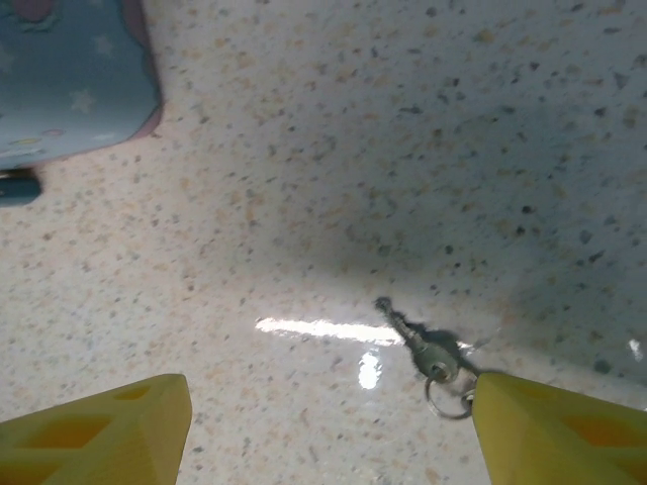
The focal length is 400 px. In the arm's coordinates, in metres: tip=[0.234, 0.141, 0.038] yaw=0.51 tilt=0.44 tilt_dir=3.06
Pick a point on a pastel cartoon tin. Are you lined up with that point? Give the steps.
Pastel cartoon tin: at (71, 81)
Going straight down, the gripper lands at: (367, 338)
Gap right in the picture ≈ -0.070 m
Gap up in the picture ≈ 0.074 m
Picture right, in the arm's axes = (cos(yaw), sin(yaw)) = (cos(0.51), sin(0.51)) = (0.873, 0.488)
Picture up, in the arm's axes = (-sin(yaw), cos(yaw)) = (-0.488, 0.873)
Move = gap right × picture right + gap up × picture up = -0.070 × (0.873, 0.488) + 0.074 × (-0.488, 0.873) = (-0.097, 0.030) m
New position = tip + move = (0.234, 0.141) + (-0.097, 0.030) = (0.137, 0.171) m
Length of the move = √((-0.097)² + 0.030²) = 0.102 m
Lined up (within 0.02 m)? 0.102 ≥ 0.02, so no
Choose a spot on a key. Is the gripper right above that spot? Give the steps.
Key: at (417, 342)
Going straight down, the gripper lands at: (367, 338)
Gap right in the picture ≈ 0.016 m
Gap up in the picture ≈ 0.002 m
Picture right, in the arm's axes = (cos(yaw), sin(yaw)) = (cos(0.51), sin(0.51)) = (0.873, 0.488)
Picture up, in the arm's axes = (-sin(yaw), cos(yaw)) = (-0.488, 0.873)
Move = gap right × picture right + gap up × picture up = 0.016 × (0.873, 0.488) + 0.002 × (-0.488, 0.873) = (0.013, 0.010) m
New position = tip + move = (0.234, 0.141) + (0.013, 0.010) = (0.247, 0.151) m
Length of the move = √(0.013² + 0.010²) = 0.016 m
Lined up (within 0.02 m)? 0.016 < 0.02, so yes
